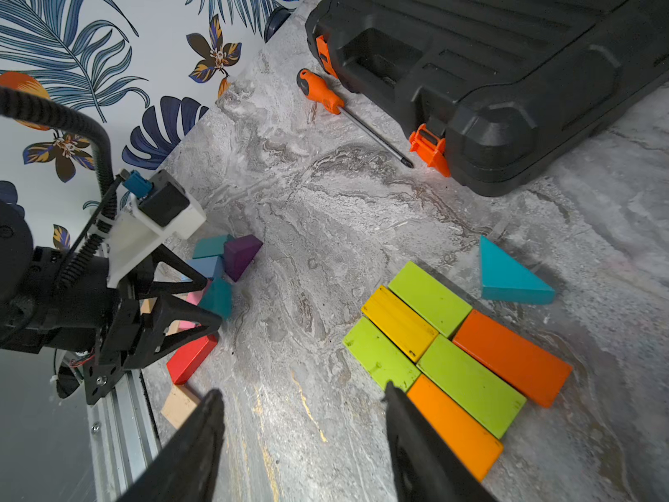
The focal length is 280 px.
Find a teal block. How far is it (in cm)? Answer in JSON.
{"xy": [509, 283], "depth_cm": 19.6}
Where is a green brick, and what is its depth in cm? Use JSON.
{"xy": [490, 400], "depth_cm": 18.6}
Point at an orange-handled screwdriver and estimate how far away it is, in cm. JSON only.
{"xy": [314, 88], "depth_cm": 41.1}
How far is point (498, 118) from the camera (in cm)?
19.7
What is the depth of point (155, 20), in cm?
53.6
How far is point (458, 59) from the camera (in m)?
0.24
